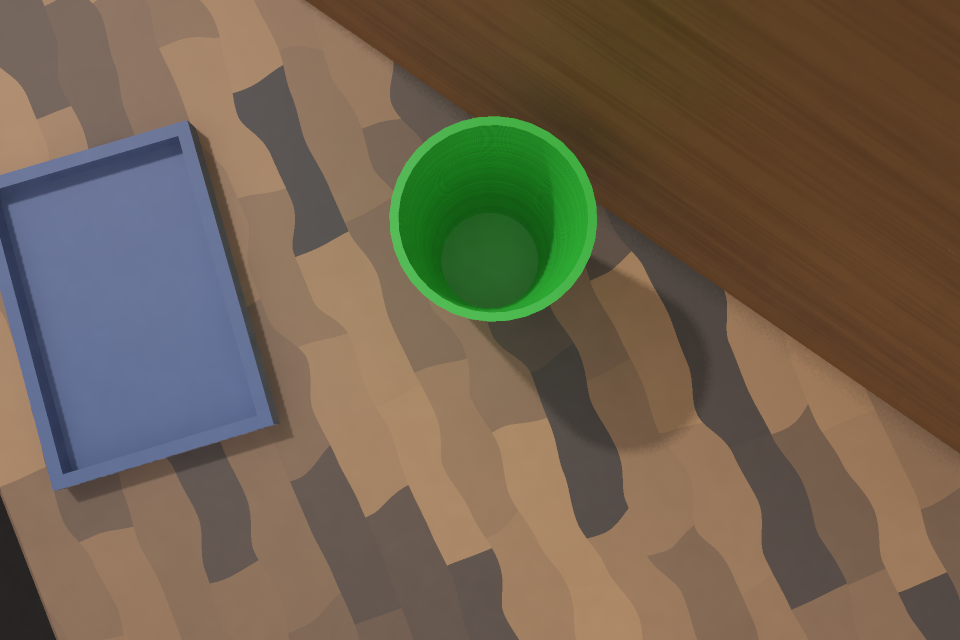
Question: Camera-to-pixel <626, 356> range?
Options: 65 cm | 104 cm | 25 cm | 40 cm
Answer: 40 cm

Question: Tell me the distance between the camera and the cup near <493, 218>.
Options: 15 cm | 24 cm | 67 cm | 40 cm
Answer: 40 cm

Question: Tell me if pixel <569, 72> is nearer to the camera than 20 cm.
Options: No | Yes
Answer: No

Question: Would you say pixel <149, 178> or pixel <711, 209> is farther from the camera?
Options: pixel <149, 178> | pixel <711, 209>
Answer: pixel <149, 178>

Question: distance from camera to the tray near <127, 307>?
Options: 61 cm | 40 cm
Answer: 40 cm

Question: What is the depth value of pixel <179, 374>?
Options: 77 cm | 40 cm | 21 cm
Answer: 40 cm

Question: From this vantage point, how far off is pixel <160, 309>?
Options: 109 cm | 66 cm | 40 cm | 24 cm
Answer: 40 cm

